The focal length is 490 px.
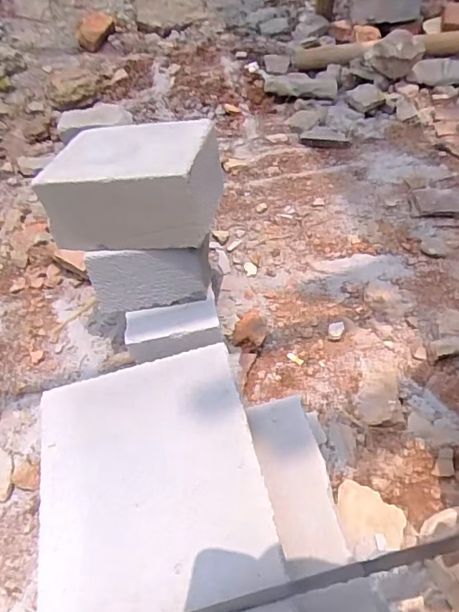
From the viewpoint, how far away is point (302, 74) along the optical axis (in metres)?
1.28

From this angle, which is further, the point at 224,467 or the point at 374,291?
the point at 374,291

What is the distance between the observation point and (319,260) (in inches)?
32.88

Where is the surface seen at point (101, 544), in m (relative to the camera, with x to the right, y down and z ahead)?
(-0.105, 0.196, 0.404)

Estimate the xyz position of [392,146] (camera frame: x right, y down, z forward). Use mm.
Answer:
(353, -346, 1060)

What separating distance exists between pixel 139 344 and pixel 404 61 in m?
1.02

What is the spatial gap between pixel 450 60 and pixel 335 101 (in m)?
0.31

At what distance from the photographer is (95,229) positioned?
1.915 feet

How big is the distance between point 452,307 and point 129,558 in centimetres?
60.9

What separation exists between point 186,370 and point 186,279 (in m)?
0.17

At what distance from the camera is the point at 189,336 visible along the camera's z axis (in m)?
0.63

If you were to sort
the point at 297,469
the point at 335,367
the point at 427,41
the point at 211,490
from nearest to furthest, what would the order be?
the point at 211,490 < the point at 297,469 < the point at 335,367 < the point at 427,41

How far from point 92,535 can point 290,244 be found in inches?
23.17

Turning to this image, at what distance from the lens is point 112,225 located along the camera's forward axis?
57.8cm

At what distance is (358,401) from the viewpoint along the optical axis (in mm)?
663

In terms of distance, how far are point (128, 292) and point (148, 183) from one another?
0.534 ft

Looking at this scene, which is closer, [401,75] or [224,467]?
[224,467]

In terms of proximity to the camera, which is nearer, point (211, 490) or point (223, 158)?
point (211, 490)

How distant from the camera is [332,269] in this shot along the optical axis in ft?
2.70

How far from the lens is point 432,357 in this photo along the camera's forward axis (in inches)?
27.42

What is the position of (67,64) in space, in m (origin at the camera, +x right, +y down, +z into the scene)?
(-0.441, -0.657, 1.334)

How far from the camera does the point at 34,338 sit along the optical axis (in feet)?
2.51

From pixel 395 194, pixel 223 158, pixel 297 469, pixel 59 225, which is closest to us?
pixel 297 469
